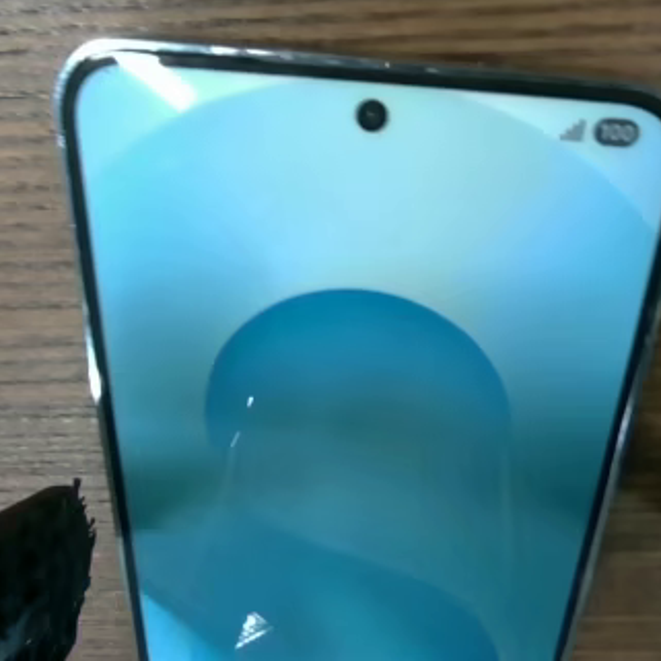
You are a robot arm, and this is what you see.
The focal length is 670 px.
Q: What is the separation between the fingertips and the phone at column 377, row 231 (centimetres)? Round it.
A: 4
